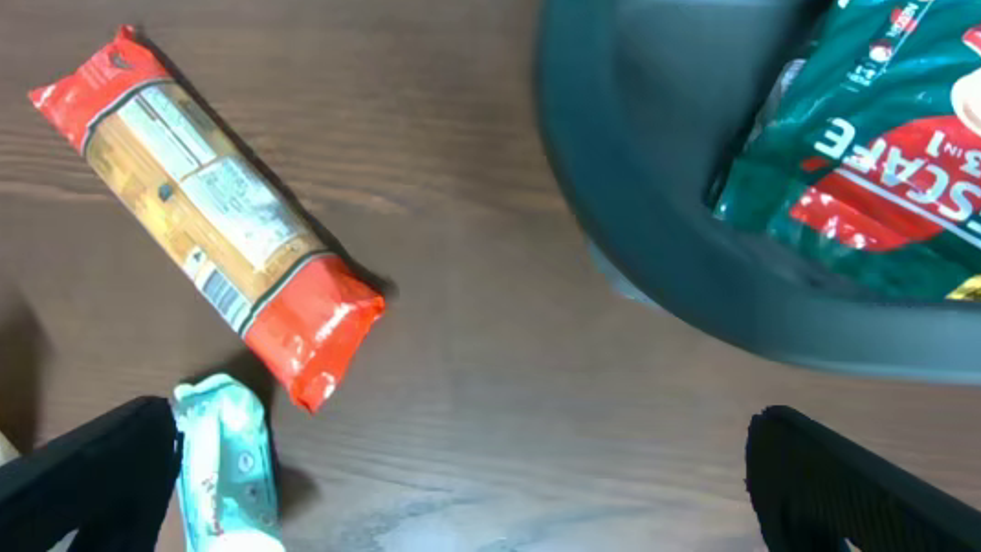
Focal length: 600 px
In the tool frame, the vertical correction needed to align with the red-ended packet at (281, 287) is 0.13 m down.
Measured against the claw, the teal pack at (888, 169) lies right.
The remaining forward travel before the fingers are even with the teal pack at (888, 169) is 0.23 m.
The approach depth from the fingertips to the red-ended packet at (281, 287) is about 0.25 m.
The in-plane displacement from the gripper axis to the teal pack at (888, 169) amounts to 0.23 m right and 0.04 m down.
